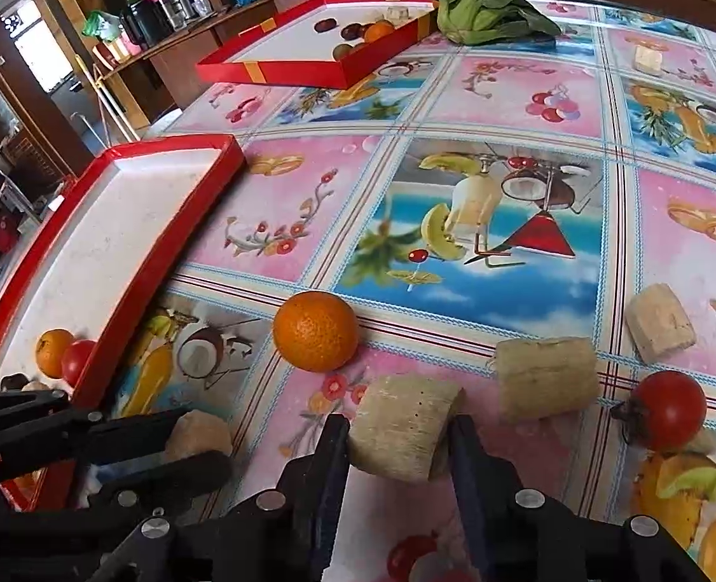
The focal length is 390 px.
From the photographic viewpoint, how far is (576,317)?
14.7cm

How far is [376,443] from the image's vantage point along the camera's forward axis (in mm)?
106

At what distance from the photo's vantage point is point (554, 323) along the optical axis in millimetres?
149

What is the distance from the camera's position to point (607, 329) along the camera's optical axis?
0.14 meters

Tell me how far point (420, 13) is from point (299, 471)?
0.52 metres

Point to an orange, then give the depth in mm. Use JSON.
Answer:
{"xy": [316, 331], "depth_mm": 147}

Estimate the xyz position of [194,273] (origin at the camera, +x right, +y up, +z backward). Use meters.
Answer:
(-0.104, 0.013, -0.235)

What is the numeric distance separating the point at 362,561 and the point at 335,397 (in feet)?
0.22

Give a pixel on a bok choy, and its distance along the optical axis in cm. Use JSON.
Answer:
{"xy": [474, 2], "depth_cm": 28.7}

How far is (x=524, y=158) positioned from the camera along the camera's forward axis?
20.9 centimetres

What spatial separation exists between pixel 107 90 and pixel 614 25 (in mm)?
2150

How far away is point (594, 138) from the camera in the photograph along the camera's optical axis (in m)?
0.21

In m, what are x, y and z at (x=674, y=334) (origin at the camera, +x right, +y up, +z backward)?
(0.116, -0.014, -0.108)

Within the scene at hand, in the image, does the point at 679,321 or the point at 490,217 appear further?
the point at 490,217

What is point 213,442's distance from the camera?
141 millimetres

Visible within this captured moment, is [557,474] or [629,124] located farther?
[629,124]

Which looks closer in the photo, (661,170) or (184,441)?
(184,441)

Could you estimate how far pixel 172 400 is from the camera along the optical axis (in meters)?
0.18

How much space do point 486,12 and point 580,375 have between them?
0.36 meters

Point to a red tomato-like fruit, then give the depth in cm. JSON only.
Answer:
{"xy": [669, 409], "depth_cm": 9.3}
